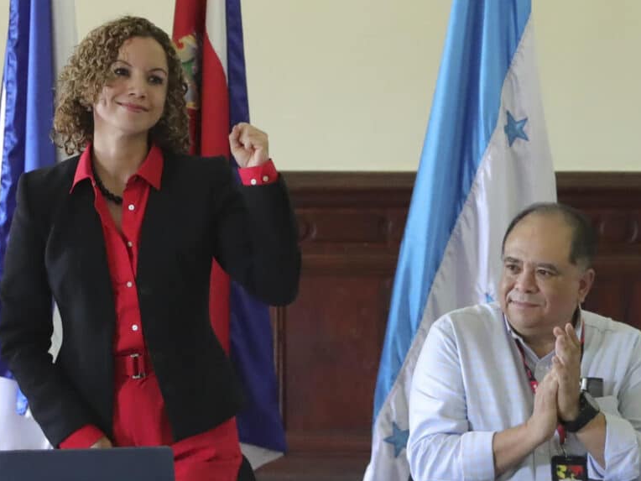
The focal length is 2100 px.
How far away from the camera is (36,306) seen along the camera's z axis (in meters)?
4.23

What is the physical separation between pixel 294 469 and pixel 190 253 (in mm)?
5098

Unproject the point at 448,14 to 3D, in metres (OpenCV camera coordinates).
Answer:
(0.57, -1.01, 9.37)

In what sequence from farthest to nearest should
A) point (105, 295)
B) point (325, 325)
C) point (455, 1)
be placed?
point (325, 325) → point (455, 1) → point (105, 295)

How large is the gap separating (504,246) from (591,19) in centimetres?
482

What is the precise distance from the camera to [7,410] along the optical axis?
21.6ft

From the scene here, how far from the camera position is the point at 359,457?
915cm

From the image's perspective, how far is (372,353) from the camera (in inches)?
361

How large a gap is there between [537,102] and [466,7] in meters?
0.36

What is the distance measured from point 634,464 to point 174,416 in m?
0.94

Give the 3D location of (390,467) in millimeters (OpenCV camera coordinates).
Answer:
(211, 685, 6333)

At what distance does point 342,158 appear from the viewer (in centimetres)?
944

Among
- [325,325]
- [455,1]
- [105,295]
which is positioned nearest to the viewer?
[105,295]

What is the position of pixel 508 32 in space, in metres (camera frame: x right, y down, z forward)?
(0.57, -0.63, 6.39)

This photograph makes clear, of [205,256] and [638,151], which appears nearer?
[205,256]

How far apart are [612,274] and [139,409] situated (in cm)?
526

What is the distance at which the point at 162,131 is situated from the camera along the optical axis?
447 cm

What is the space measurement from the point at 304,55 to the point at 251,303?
3065mm

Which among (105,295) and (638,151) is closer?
(105,295)

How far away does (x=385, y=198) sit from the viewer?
9.15m

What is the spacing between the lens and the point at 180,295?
13.6 feet

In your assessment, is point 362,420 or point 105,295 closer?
point 105,295

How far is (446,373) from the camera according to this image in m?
4.57
